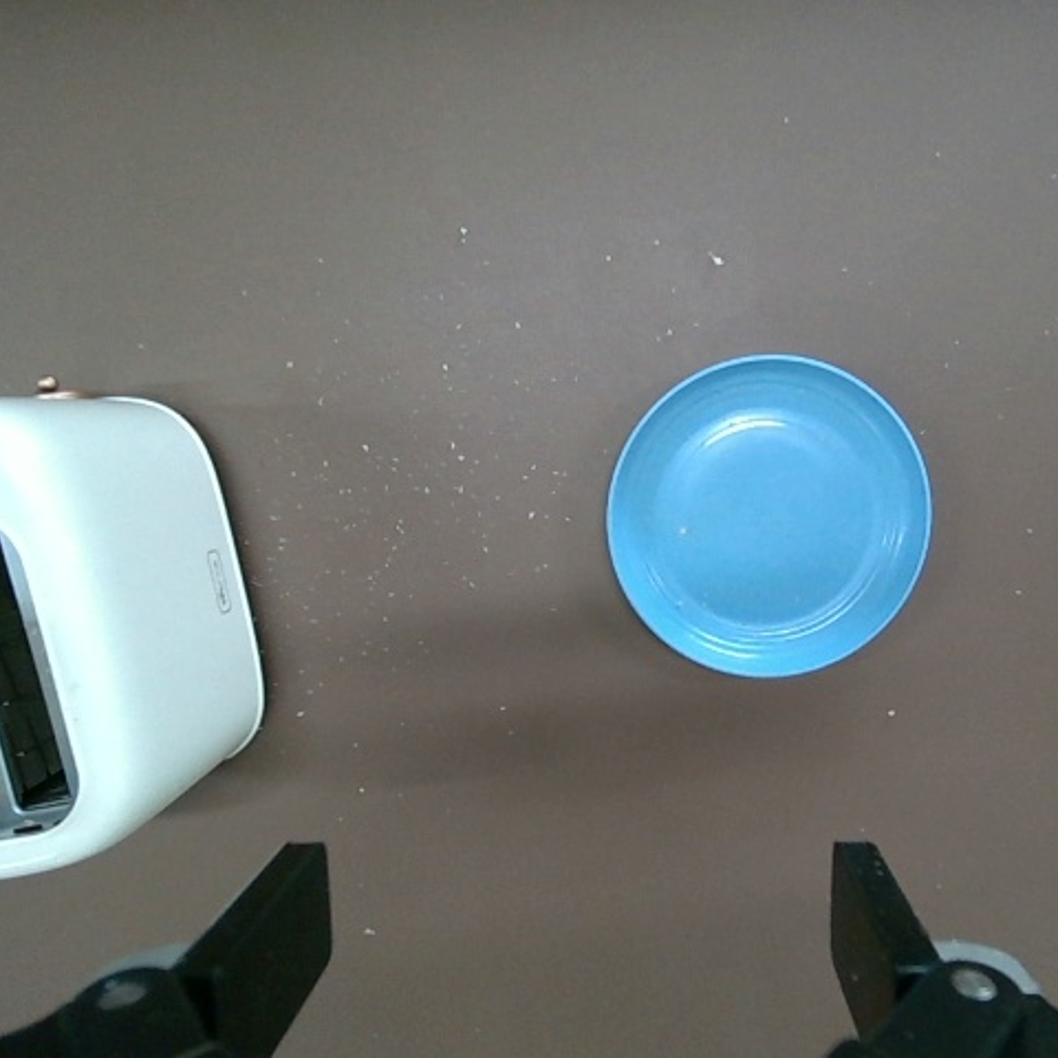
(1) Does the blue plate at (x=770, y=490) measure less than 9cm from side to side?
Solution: No
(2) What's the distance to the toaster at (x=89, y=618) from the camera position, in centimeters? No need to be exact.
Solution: 38cm
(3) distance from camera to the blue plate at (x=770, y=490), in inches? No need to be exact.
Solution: 21in
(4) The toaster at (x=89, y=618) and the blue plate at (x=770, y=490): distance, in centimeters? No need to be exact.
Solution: 37cm
